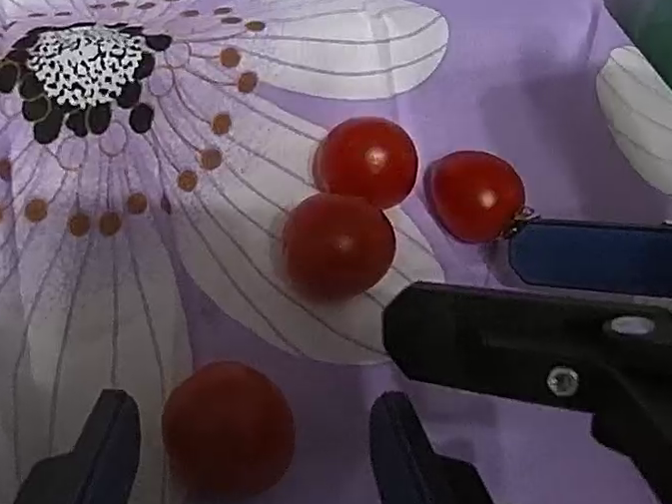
Looking through the camera, the red cherry tomato at pixel <226, 422> is about 11.6 cm away.
A grasp on the red cherry tomato at pixel <226, 422> requires a jaw opening of about 2.7 cm.
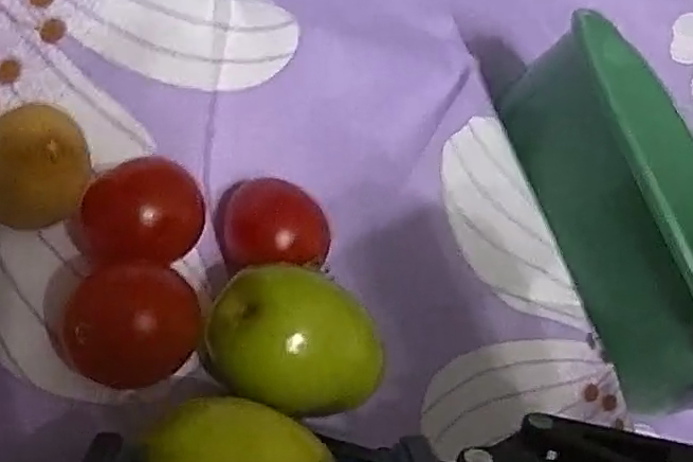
Looking through the camera, the yellowish fruit at pixel <33, 171> is about 12.5 cm away.
A grasp on the red tomato at pixel <132, 319> requires a jaw opening of about 2.8 cm.
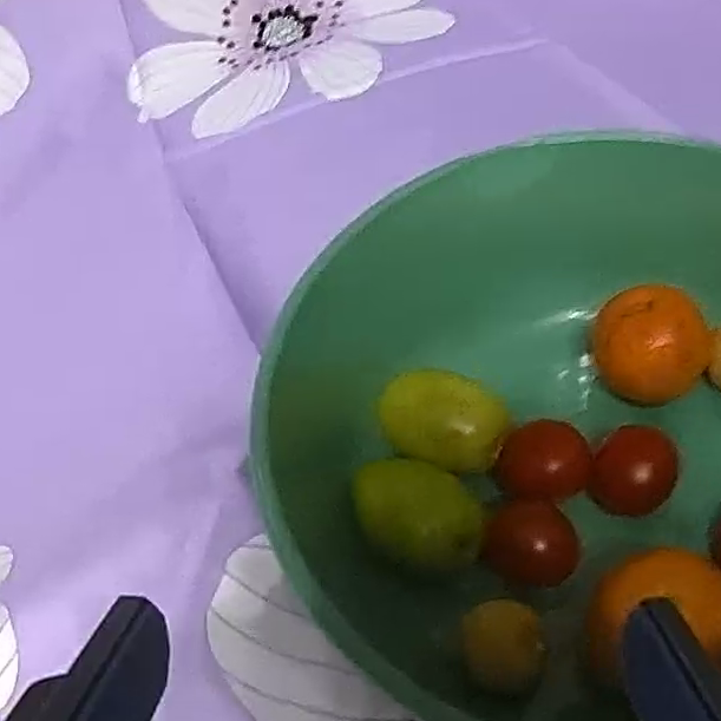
Looking through the camera, the green fruit at pixel <437, 418> is about 23.2 cm away.
A grasp on the green fruit at pixel <437, 418> requires a jaw opening of about 3.0 cm.
